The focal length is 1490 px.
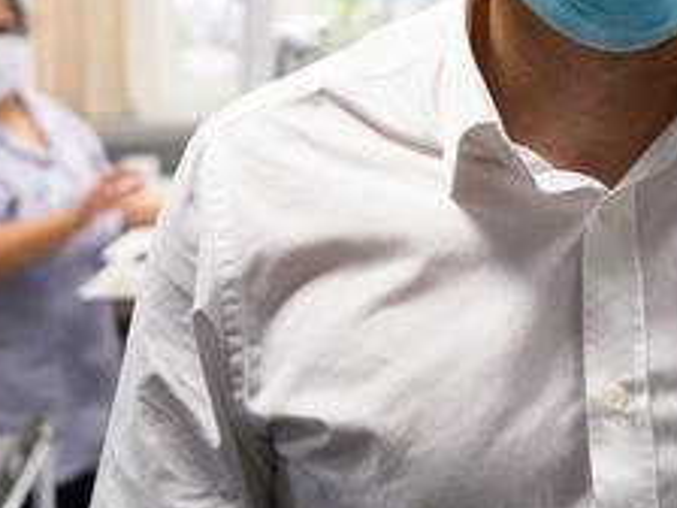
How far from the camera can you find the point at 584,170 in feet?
3.01

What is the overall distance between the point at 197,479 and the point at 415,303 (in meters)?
0.17

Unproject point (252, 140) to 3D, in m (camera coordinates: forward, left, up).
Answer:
(0.93, 0.05, 0.07)

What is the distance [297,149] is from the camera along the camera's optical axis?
3.02ft

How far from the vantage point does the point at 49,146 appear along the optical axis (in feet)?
9.21

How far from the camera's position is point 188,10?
18.7 ft

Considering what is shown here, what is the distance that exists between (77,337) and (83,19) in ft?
9.32

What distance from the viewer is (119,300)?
2.58 m

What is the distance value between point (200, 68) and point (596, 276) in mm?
4960

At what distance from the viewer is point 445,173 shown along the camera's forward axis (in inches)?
35.3

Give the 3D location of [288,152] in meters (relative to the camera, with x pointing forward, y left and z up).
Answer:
(0.92, 0.03, 0.06)

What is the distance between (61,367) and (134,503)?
1.80m

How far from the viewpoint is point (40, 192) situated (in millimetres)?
2709

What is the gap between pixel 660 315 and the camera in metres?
0.88

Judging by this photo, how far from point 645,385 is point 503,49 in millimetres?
233

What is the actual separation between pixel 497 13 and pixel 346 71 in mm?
105

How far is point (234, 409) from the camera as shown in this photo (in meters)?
0.91

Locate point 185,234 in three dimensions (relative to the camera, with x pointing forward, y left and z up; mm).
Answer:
(919, 94, 13)
